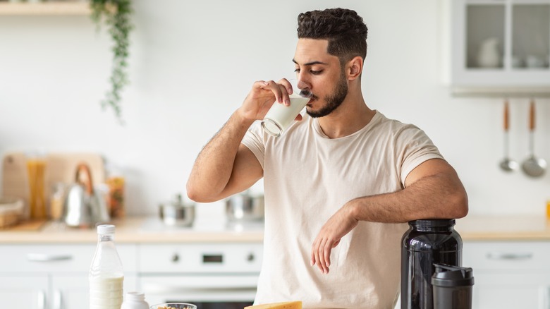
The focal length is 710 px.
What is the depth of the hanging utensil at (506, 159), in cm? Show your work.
Opposite edges: (507, 99), (507, 172)
Physical size ≈ 40.1 cm
Apparent size = 172 − 99 = 73 px
Distance = focal length × physical size ÷ apparent size = 710 × 40.1 ÷ 73 = 390.0 cm
